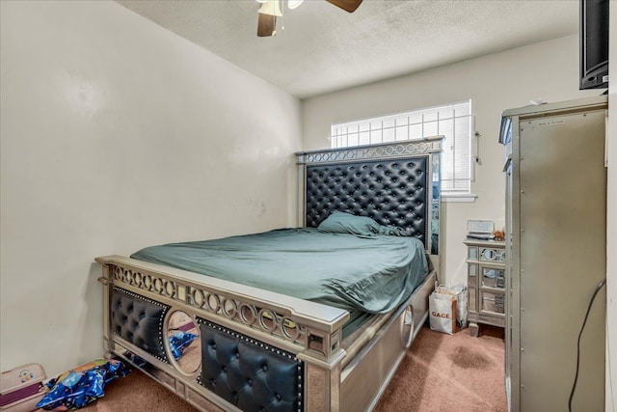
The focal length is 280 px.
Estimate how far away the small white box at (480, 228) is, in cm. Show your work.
Opposite edges: (466, 229), (494, 229)
Physical size ≈ 26.5 cm
Size in pixels = 494 − 466 = 28 px
Distance = focal length × physical size ÷ size in pixels = 280 × 26.5 ÷ 28 = 265.0 cm
